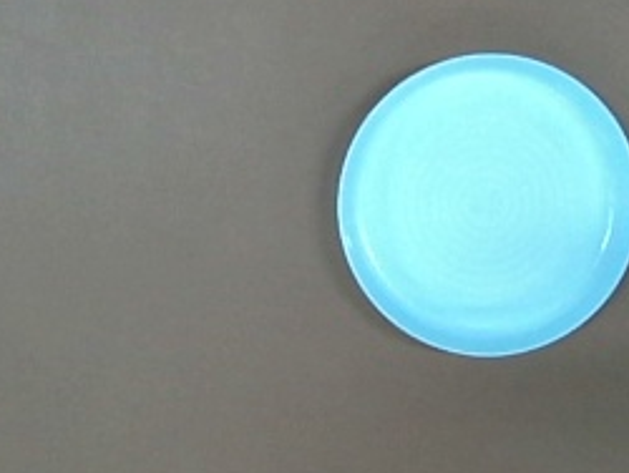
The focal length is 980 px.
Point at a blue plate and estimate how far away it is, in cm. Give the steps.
Position in the image: (494, 179)
Edges: (383, 312), (596, 99)
Size in pixels = √((596 − 383)² + (312 − 99)²) = 301 px
True size ≈ 18.6 cm
Distance from the camera = focal length × true size / size in pixels = 980 × 18.6 / 301 = 60.6 cm
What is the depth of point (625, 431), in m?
0.629
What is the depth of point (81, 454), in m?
0.625
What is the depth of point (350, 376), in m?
0.624
